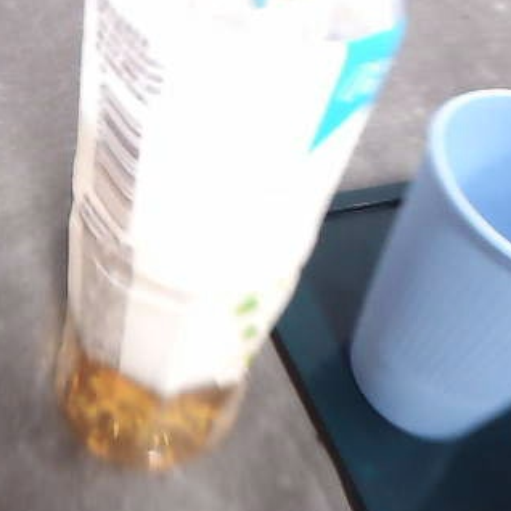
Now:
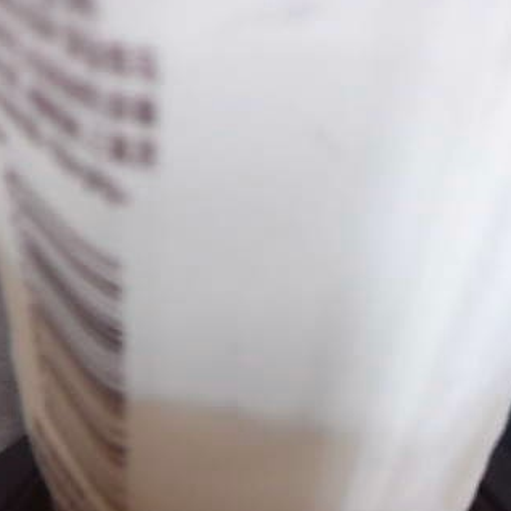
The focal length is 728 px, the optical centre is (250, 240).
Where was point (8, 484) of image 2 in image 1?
on the gripper
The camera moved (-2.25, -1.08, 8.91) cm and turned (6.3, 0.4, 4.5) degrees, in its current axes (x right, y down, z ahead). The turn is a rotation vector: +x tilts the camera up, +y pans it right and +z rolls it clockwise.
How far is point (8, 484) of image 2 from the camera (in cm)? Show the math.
Match in image 1: it moves with the camera, so can't triangulate
Depth ≈ 9.1 cm
